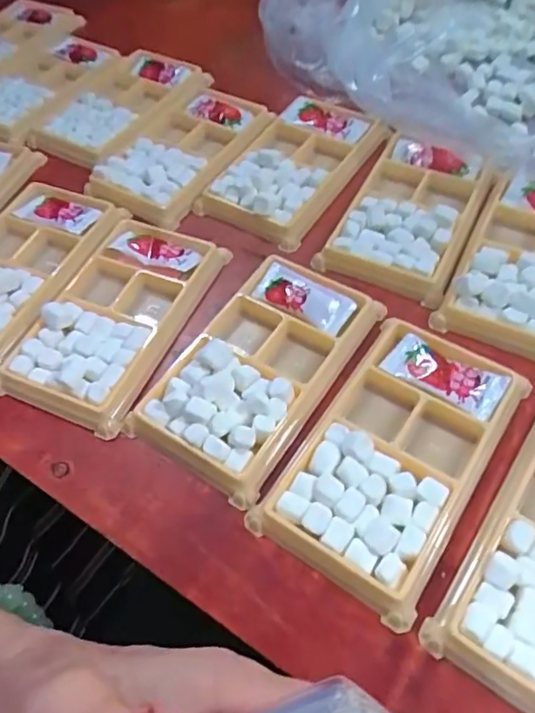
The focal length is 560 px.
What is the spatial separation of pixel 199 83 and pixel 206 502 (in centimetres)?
35.7

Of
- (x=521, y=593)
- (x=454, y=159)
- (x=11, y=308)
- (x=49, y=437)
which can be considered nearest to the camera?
(x=521, y=593)

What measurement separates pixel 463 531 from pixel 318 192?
0.748ft

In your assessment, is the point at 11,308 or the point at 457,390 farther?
the point at 11,308

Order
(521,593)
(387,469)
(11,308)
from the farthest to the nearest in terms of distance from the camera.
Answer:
(11,308) > (387,469) > (521,593)

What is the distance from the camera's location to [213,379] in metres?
0.285

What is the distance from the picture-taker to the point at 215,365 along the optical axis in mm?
291

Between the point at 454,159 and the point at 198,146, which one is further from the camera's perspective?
the point at 198,146

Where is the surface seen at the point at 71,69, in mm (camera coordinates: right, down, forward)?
(-169, -248, 487)

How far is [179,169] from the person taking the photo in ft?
1.289

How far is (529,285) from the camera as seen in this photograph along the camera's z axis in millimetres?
310

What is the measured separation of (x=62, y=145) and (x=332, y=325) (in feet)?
0.845

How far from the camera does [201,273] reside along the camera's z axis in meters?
0.342

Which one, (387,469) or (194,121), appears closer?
(387,469)

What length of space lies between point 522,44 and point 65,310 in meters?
0.406

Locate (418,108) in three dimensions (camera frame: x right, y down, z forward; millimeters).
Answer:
(112, -184, 417)

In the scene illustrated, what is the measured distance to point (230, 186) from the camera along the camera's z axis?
1.228 feet

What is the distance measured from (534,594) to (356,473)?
8.4cm

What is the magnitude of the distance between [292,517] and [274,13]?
0.420m

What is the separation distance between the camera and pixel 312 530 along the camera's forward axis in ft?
0.795

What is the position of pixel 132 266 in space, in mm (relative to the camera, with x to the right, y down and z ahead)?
(-82, -55, 340)

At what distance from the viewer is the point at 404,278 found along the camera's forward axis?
322 millimetres

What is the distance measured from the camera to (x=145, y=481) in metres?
0.269
